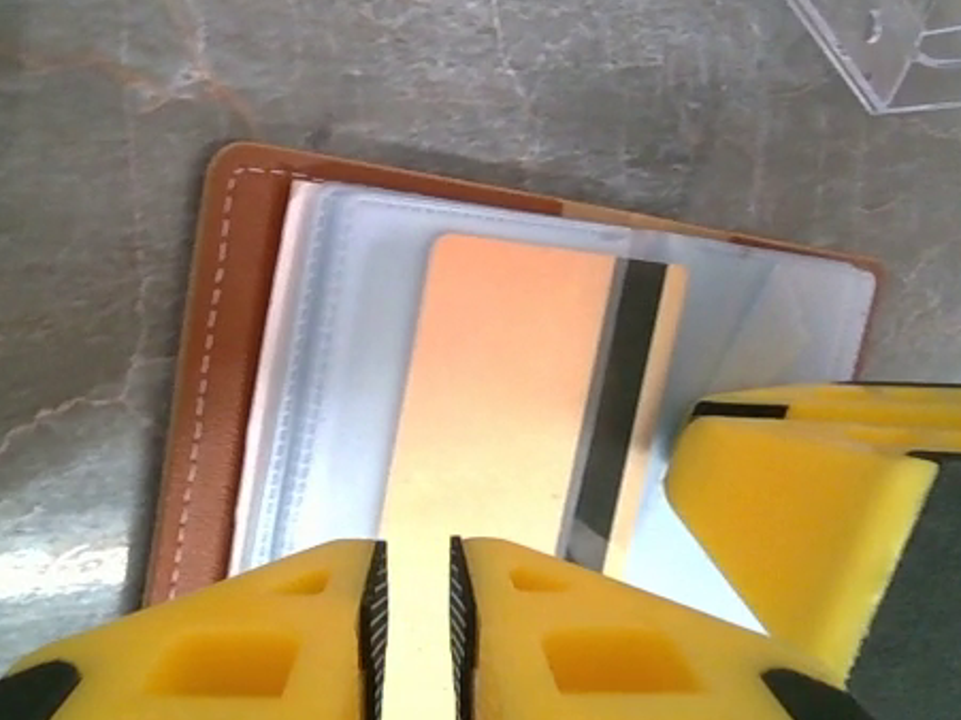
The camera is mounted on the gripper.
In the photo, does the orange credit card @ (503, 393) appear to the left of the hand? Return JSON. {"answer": false}
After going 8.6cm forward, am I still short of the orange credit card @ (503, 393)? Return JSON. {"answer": false}
